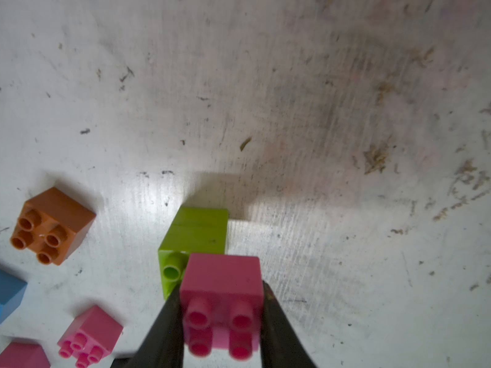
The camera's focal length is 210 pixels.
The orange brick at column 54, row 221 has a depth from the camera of 4.8 inches.
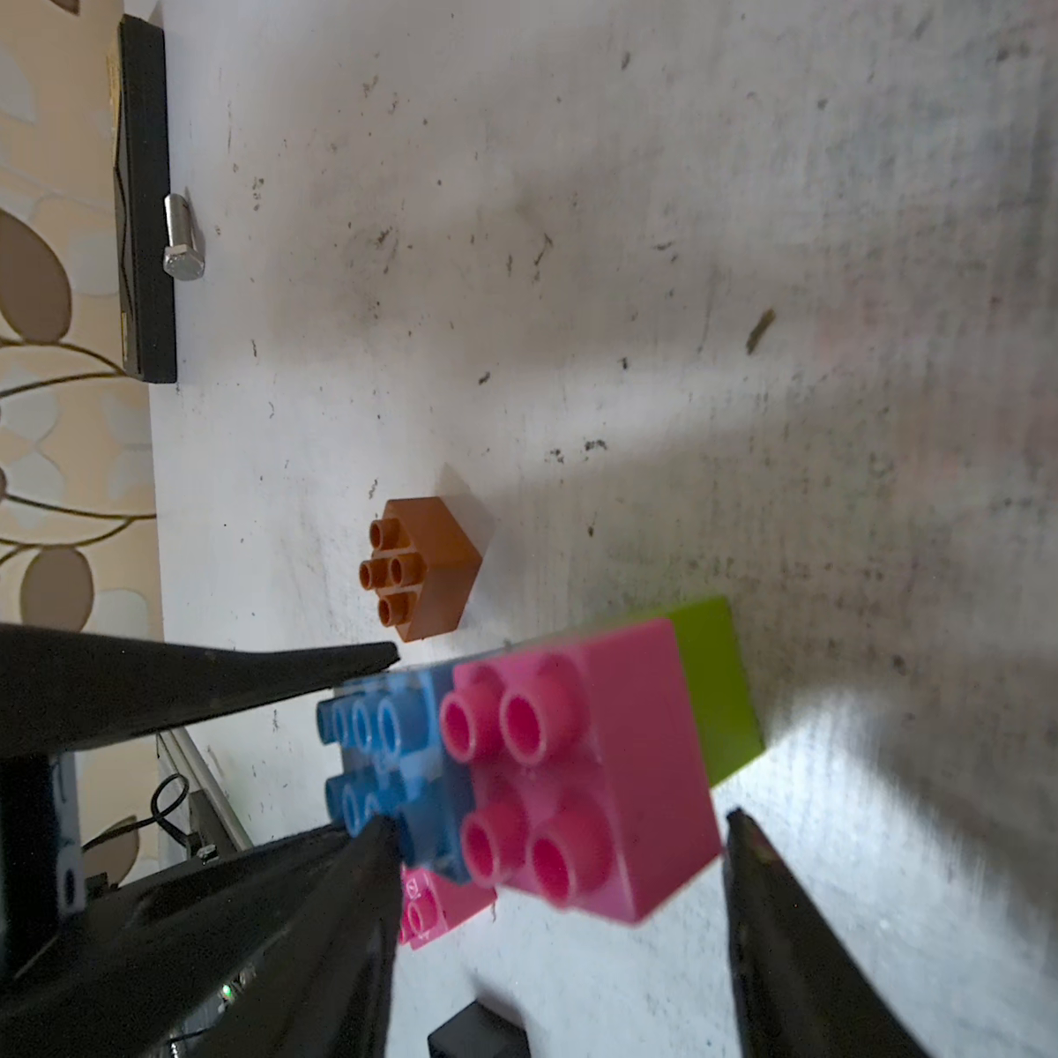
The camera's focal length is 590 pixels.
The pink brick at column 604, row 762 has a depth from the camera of 2.9 inches.
